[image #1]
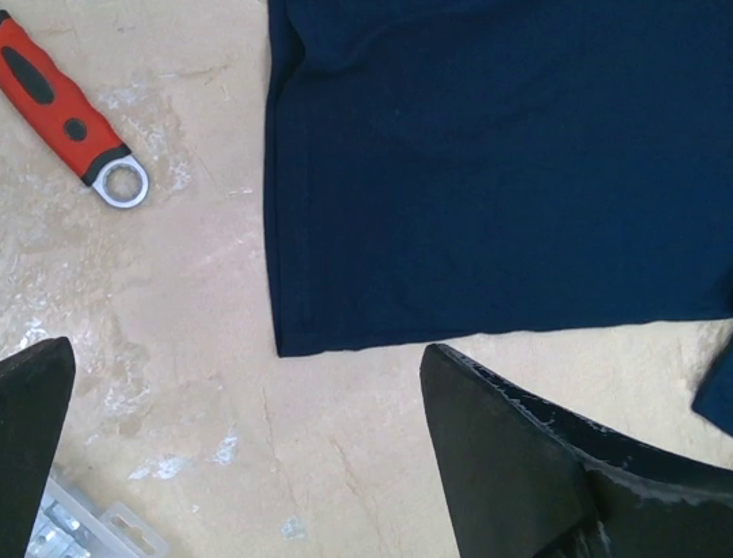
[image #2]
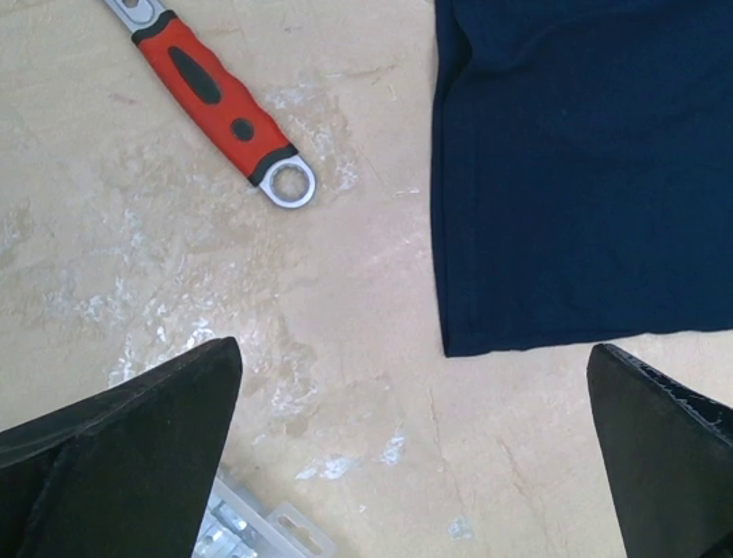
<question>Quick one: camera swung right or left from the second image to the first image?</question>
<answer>Right</answer>
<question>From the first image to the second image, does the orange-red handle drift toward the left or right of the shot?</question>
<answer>Right</answer>
